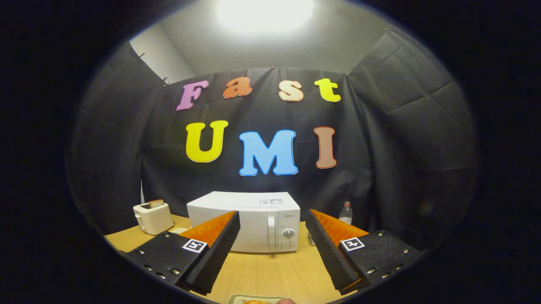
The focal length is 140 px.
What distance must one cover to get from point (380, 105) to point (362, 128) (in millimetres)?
241

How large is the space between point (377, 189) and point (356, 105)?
0.68 m

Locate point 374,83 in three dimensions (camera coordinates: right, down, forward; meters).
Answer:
(0.688, -0.583, 0.619)

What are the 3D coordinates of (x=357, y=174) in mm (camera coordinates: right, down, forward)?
(514, 118, 743)

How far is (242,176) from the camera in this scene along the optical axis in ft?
2.58

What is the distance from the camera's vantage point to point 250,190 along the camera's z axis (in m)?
0.78

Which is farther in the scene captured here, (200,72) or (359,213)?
(200,72)

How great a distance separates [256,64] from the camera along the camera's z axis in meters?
1.60

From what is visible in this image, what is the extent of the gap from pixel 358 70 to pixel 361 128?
24.18 inches

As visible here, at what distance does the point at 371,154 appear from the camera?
723 millimetres

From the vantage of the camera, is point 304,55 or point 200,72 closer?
point 304,55

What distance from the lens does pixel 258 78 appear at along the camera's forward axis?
0.89 m

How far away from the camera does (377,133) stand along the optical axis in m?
0.67

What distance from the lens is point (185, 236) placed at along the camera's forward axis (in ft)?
0.25

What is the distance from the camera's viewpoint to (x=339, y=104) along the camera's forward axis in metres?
0.86

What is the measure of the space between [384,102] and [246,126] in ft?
2.96

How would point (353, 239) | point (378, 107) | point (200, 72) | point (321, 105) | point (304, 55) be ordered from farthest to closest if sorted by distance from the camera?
point (200, 72), point (304, 55), point (321, 105), point (378, 107), point (353, 239)

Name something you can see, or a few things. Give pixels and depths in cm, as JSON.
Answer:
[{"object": "microwave", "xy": [245, 226], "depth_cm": 38.0}]
